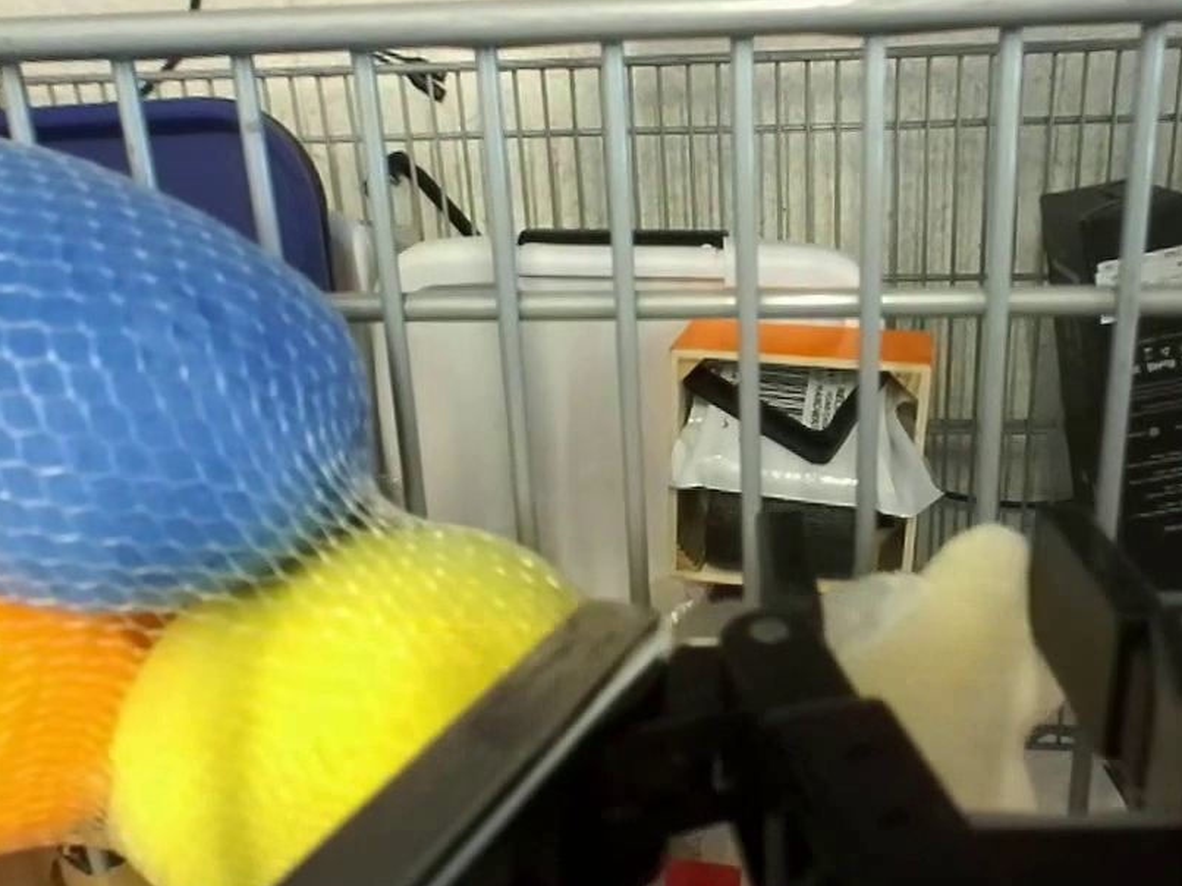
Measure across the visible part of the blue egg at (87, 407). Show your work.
Actual size: about 6.2 cm
Opposite edges: (87, 163), (87, 609)
Size in the image = 609 - 163 = 446 px
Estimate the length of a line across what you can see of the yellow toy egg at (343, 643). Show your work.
Actual size: about 6.8 cm
Opposite edges: (122, 847), (467, 529)
Size in the image = sqrt((467 - 122)^2 + (847 - 529)^2) = 469 px
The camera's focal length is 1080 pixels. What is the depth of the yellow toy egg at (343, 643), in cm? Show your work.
Depth = focal length * actual size / size in the image = 1080 * 6.8 / 469 = 15.7 cm
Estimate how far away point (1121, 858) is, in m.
0.092
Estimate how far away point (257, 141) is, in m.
0.182
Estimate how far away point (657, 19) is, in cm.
16.2
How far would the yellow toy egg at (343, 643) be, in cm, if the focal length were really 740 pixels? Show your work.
Depth = focal length * actual size / size in the image = 740 * 6.8 / 469 = 10.7 cm
